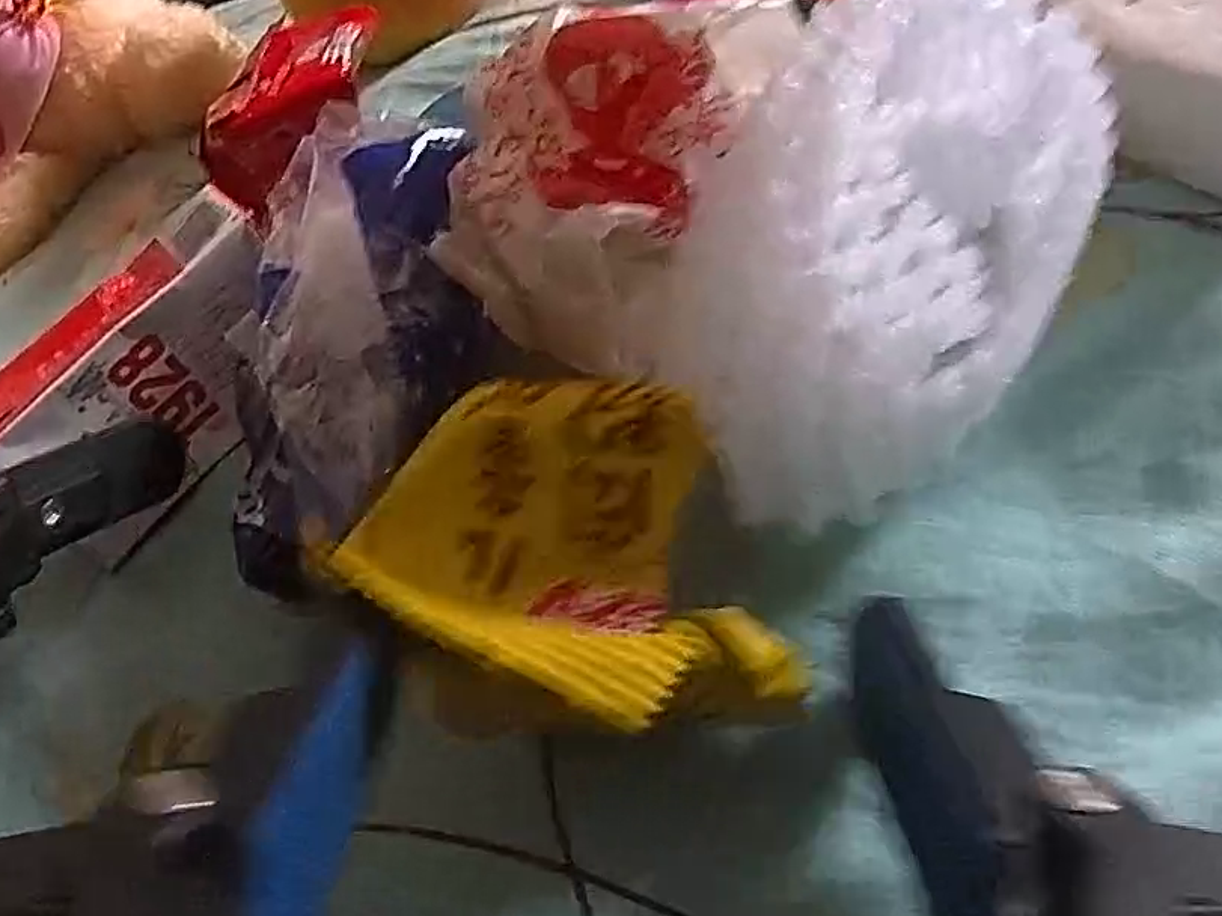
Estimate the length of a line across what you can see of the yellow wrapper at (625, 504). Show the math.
Real size: about 3.8 cm
Opposite edges: (532, 685), (682, 396)
Size in the image = sqrt((682 - 532)^2 + (685 - 396)^2) = 326 px
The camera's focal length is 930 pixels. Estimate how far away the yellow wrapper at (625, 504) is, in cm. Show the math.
Depth = focal length * real size / size in the image = 930 * 3.8 / 326 = 10.8 cm
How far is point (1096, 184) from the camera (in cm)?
11.1
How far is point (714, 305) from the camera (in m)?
0.110
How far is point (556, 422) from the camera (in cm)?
11.5
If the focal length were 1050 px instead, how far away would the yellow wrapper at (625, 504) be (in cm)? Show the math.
Depth = focal length * real size / size in the image = 1050 * 3.8 / 326 = 12.2 cm
